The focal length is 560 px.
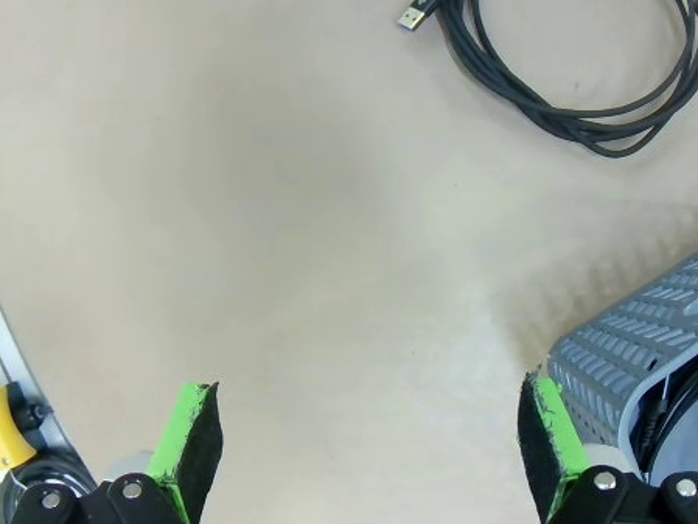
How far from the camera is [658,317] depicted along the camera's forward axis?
25.4cm

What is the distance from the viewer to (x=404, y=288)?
1.050 ft

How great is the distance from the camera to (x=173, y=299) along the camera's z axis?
1.062ft

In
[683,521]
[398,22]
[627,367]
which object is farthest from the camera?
[398,22]

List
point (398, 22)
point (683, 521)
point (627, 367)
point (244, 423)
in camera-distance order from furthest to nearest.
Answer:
point (244, 423)
point (398, 22)
point (627, 367)
point (683, 521)

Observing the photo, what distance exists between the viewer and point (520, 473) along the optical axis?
1.077 ft

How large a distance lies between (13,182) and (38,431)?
274 millimetres

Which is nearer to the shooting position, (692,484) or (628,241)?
(692,484)

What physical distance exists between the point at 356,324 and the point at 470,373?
74 mm

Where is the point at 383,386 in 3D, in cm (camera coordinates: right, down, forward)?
(2.0, 7.3, 32.5)

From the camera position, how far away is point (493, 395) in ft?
1.06

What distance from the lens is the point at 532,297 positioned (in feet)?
1.05

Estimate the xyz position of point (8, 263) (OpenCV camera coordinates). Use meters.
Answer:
(-0.225, 0.003, 0.325)

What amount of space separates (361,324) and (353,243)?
0.05 metres

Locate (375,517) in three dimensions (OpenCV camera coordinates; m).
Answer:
(0.015, 0.162, 0.332)

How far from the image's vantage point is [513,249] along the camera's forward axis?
0.32 meters

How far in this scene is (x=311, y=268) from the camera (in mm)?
320

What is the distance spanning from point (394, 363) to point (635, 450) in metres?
0.17

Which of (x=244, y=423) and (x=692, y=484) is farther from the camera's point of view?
(x=244, y=423)

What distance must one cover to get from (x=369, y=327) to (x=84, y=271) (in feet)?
0.59

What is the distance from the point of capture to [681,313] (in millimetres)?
238

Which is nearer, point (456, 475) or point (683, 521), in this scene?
point (683, 521)

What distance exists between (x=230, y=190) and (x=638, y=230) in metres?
0.25
